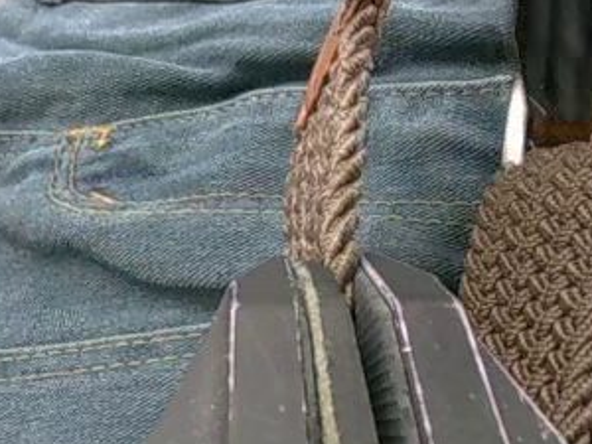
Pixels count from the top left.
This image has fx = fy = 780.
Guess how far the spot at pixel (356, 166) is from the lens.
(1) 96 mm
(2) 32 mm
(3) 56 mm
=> 1
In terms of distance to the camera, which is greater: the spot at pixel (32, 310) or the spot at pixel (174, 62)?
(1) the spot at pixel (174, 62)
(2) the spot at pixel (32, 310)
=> 1
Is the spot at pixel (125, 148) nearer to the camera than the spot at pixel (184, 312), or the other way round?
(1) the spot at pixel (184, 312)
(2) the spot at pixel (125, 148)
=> 1
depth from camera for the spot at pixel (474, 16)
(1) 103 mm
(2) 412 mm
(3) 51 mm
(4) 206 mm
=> 4
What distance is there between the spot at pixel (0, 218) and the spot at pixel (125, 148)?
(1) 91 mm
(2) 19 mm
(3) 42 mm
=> 3
